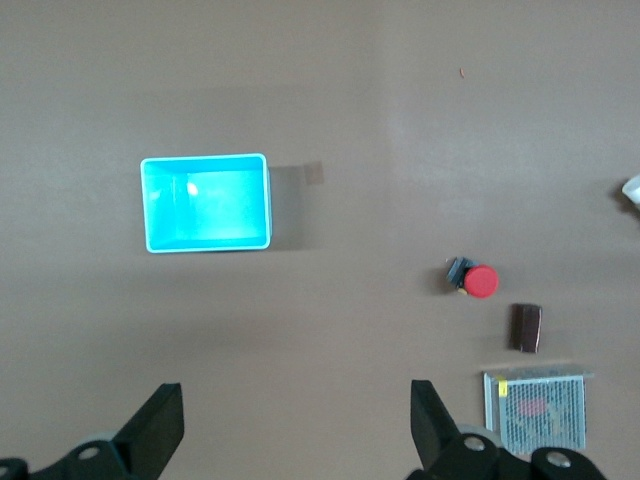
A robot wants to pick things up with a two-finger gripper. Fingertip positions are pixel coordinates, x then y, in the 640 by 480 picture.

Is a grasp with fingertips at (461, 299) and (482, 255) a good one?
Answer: Yes

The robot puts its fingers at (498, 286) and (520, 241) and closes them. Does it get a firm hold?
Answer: No

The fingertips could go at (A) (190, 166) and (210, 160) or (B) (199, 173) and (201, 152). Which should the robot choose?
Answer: B

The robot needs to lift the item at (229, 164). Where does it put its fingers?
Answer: [[209, 151], [211, 174]]

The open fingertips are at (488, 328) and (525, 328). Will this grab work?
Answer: No

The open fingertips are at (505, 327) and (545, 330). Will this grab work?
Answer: Yes

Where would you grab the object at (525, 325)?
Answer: [[504, 326], [545, 328]]

